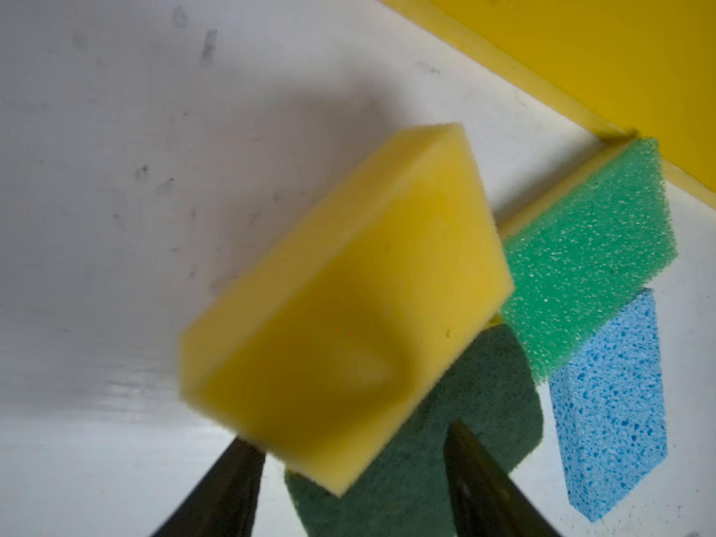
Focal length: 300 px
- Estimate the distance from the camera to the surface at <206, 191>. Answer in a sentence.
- That's 103 millimetres.
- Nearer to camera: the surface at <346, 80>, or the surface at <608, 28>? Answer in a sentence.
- The surface at <346, 80> is closer.
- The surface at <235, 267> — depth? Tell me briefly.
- Close to 110 millimetres.
